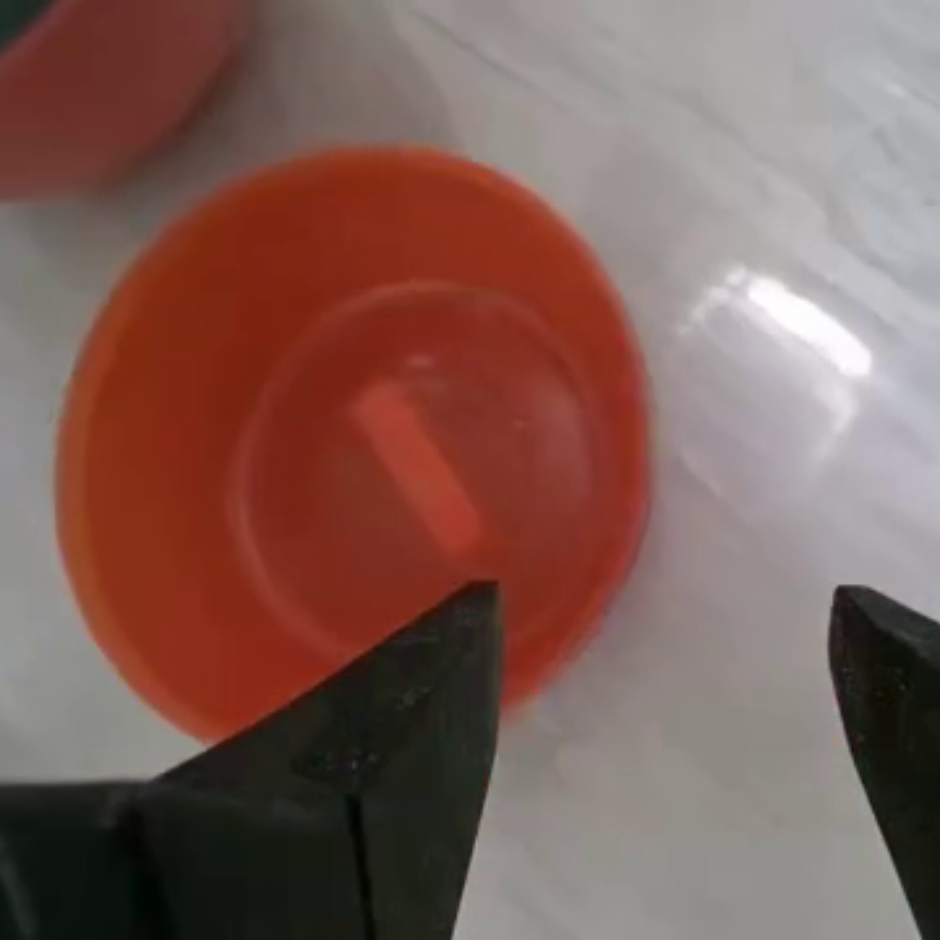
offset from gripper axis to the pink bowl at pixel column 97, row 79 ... left 0.112 m, up 0.071 m
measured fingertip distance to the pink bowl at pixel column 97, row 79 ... 0.162 m
